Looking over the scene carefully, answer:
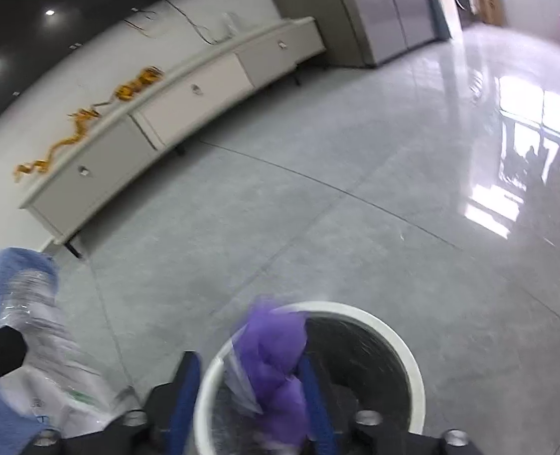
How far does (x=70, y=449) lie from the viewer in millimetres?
57

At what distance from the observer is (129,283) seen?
0.93 meters

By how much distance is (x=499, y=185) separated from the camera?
71.8cm

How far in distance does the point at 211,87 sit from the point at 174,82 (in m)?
0.19

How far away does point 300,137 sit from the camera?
1.22m

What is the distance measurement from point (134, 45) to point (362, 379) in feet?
5.61

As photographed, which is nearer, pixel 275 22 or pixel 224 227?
pixel 224 227

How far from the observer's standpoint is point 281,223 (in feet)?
2.88

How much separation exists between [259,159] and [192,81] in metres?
0.55

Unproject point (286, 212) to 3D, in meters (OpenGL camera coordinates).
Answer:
(0.020, 0.046, -0.906)

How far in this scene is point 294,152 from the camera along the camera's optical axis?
114.3 centimetres

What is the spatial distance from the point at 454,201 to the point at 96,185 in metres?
1.36

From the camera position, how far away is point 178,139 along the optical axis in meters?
1.37

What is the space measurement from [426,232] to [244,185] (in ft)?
2.12

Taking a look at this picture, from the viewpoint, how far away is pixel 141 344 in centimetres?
72.8

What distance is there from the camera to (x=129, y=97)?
124.8 cm

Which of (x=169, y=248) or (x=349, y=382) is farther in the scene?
(x=169, y=248)

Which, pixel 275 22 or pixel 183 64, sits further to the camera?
pixel 275 22

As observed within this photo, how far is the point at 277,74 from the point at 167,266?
1.21 metres

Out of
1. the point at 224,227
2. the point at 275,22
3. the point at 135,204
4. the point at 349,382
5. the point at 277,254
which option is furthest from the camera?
the point at 275,22

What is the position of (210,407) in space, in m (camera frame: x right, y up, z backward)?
(-0.076, -0.202, -0.296)

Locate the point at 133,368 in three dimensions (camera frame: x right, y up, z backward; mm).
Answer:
(-385, -360, -677)

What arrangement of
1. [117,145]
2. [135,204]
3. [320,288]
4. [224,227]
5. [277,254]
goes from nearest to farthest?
[320,288] < [277,254] < [224,227] < [117,145] < [135,204]
